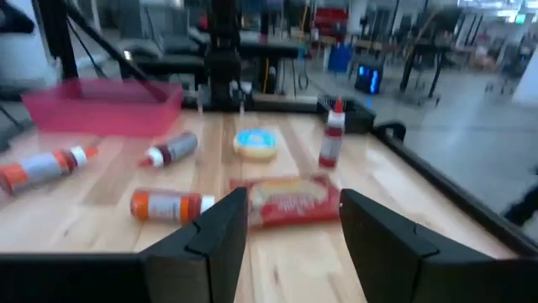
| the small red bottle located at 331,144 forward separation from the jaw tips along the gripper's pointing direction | 35 cm |
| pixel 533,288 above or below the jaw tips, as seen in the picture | below |
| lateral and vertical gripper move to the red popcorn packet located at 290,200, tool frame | 2 cm to the right, 13 cm down |
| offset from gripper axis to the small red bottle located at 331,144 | 10 cm to the right, 10 cm down |
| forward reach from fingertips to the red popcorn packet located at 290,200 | 22 cm |
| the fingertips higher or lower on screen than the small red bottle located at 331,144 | lower |
